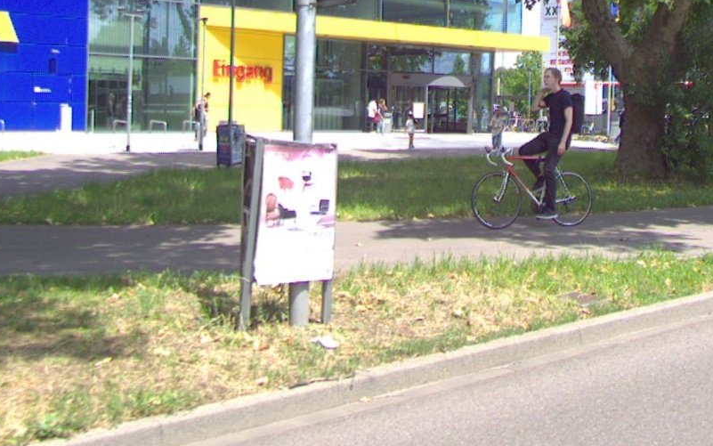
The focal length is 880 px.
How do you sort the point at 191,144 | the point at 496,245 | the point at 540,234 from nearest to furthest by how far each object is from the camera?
the point at 496,245, the point at 540,234, the point at 191,144

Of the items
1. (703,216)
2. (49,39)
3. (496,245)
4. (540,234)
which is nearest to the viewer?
(496,245)

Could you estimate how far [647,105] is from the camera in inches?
573

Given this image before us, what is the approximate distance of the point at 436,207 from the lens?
12.0 metres

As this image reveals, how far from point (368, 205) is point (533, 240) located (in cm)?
319

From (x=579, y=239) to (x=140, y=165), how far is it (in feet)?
49.7

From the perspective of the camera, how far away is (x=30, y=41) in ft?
105

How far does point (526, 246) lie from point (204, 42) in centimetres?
2914

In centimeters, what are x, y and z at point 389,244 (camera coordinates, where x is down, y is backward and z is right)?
(21, -941, 35)

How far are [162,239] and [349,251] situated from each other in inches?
91.4

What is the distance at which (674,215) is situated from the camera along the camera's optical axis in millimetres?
11686

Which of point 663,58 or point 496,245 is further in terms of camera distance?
point 663,58

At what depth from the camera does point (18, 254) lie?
9.10 meters

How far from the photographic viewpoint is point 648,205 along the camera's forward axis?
12.5m

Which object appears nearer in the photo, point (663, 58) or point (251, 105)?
point (663, 58)

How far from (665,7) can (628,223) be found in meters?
5.20

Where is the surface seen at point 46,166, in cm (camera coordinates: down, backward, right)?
(-136, -2160, -750)

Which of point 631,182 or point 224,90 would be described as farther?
point 224,90

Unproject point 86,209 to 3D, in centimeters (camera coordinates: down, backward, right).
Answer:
(-19, -1205, -363)

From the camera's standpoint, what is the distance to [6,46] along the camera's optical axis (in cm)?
3155

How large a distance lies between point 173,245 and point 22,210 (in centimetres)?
385

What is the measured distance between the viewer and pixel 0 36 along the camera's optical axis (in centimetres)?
3123

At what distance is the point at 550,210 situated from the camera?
425 inches
